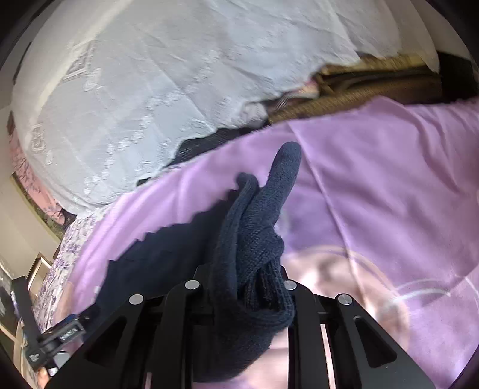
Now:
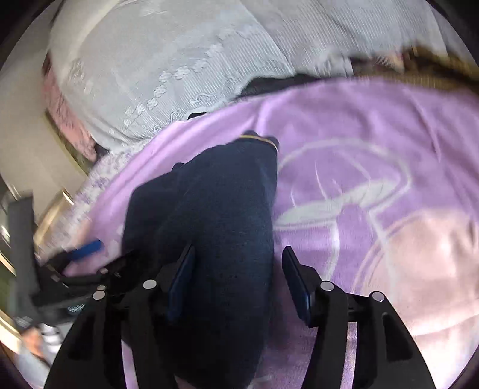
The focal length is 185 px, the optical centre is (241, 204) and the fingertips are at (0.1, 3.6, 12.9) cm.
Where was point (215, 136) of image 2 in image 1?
[151, 209]
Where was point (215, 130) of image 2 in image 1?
[151, 204]
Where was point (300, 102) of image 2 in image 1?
[210, 169]
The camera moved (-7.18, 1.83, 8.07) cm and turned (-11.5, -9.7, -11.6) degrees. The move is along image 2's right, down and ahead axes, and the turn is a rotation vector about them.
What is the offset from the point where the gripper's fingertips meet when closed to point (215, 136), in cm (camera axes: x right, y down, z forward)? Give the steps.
In image 1: (151, 209)
Lens distortion: too large to triangulate
Estimated depth ≈ 28.8 cm
Right of the camera ≈ -4.3 cm
Down from the camera ≈ -11.3 cm
Offset = (right, down, depth) - fingertips = (-4.3, -11.3, 28.8) - (0.1, 3.6, 12.9) = (-4.4, -14.9, 15.9) cm
Is that point where the fingertips would close? no
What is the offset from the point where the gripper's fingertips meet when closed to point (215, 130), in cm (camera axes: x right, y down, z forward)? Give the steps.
In image 1: (151, 204)
Lens distortion: too large to triangulate
Estimated depth ≈ 29.9 cm
Right of the camera ≈ -4.4 cm
Down from the camera ≈ -12.8 cm
Offset = (right, down, depth) - fingertips = (-4.4, -12.8, 29.9) - (0.1, 3.6, 12.9) = (-4.5, -16.4, 17.0) cm
Is that point where the fingertips would close? no
